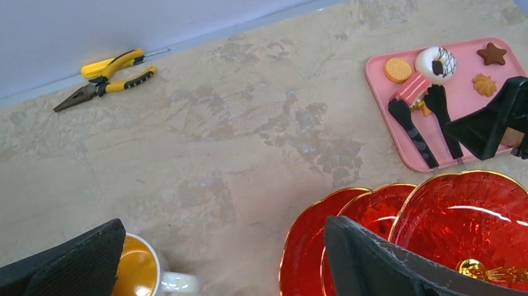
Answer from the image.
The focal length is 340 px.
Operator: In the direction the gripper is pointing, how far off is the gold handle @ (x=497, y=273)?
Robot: Roughly 2.1 centimeters
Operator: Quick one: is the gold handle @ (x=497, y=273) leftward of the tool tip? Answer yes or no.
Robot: No
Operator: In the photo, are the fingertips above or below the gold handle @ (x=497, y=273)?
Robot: Above
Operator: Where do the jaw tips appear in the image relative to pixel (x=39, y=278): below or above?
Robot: Above
